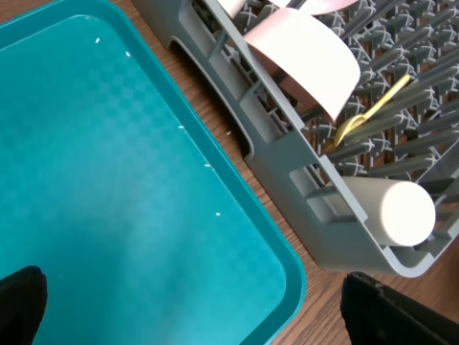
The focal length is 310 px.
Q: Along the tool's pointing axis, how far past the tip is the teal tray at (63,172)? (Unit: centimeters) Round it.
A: Around 20 centimeters to go.
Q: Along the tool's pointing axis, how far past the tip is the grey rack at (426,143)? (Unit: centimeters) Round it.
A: Around 28 centimeters to go.
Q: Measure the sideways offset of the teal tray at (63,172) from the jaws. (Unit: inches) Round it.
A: It's 5 inches to the left.
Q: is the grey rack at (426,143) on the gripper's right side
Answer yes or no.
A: Yes
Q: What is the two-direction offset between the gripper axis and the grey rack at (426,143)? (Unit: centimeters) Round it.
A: Move the gripper 28 centimeters to the right and 6 centimeters down.
